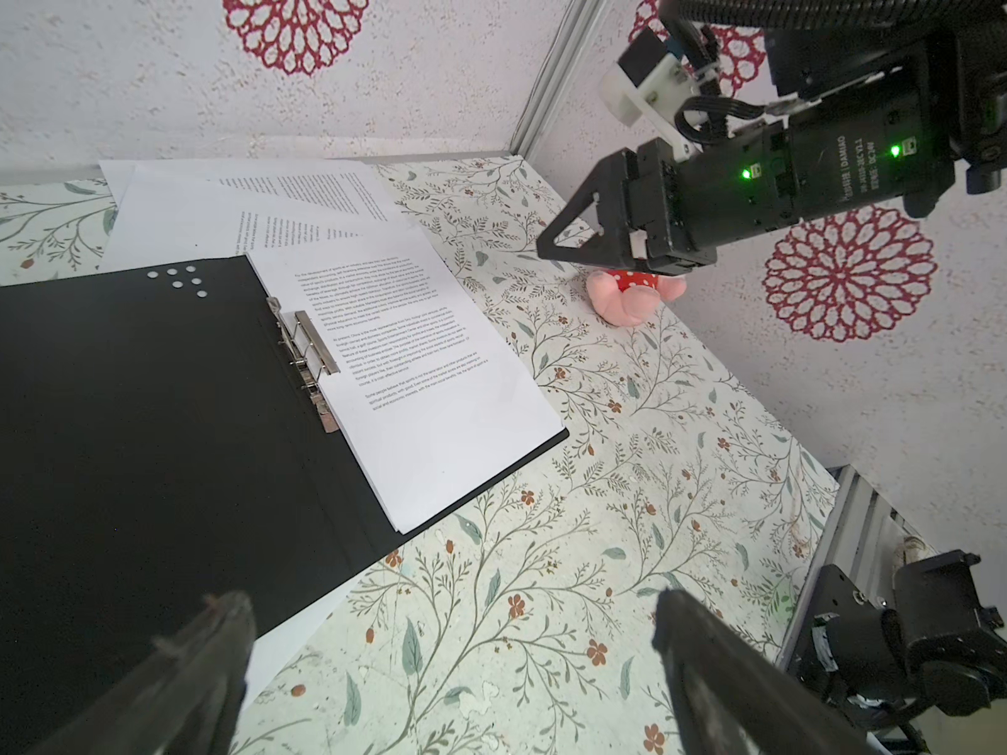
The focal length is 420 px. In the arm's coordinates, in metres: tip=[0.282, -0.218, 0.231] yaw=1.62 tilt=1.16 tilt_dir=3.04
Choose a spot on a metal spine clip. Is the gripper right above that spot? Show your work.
Metal spine clip: pixel (327, 365)
Going straight down, the gripper lands at: (334, 692)
Offset right in the picture ≈ -0.047 m
Offset up in the picture ≈ 0.225 m
Picture right, in the arm's axes = (cos(yaw), sin(yaw)) = (cos(1.62), sin(1.62)) = (-0.049, 0.999)
Picture up, in the arm's axes = (-sin(yaw), cos(yaw)) = (-0.999, -0.049)
Move = offset right × picture right + offset up × picture up = -0.047 × (-0.049, 0.999) + 0.225 × (-0.999, -0.049) = (-0.222, -0.058) m
New position = tip + move = (0.282, -0.218) + (-0.222, -0.058) = (0.060, -0.276) m
Distance to move = √((-0.222)² + (-0.058)²) = 0.229 m
Lined up (within 0.02 m)? 0.229 ≥ 0.02, so no
